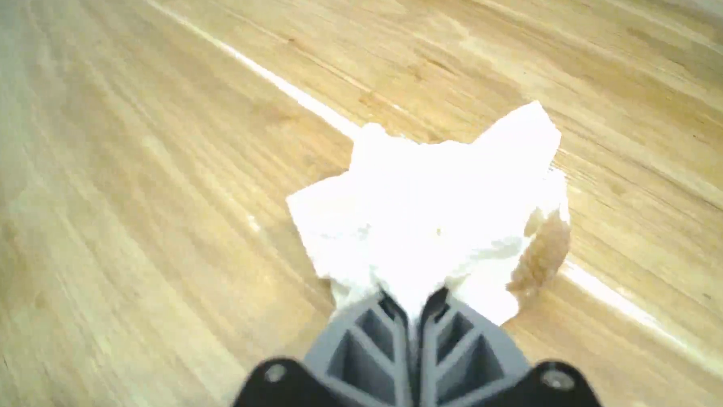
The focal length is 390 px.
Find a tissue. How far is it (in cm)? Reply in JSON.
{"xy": [472, 219], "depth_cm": 11.7}
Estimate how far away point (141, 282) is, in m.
0.117
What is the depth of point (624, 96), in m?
0.213
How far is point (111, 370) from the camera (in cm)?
9.9
